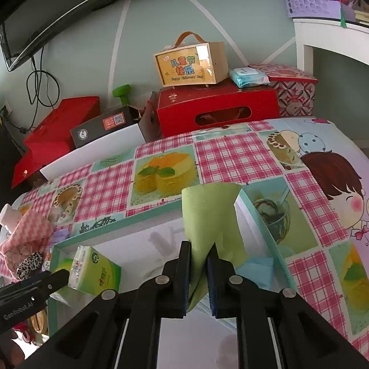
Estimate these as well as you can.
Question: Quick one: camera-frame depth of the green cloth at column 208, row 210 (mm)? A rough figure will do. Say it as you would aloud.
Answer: One hundred seven millimetres

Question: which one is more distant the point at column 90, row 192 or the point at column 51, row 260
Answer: The point at column 90, row 192

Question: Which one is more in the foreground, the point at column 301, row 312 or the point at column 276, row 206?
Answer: The point at column 301, row 312

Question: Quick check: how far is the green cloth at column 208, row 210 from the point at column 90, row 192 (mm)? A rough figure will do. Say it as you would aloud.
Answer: Two hundred eighty-seven millimetres

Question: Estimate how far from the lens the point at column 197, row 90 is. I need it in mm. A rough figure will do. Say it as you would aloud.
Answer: Four hundred forty-seven millimetres

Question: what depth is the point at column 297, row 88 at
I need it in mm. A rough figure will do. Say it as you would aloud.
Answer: Three hundred ninety-eight millimetres

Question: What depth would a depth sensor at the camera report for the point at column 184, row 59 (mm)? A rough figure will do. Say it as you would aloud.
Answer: Four hundred twelve millimetres

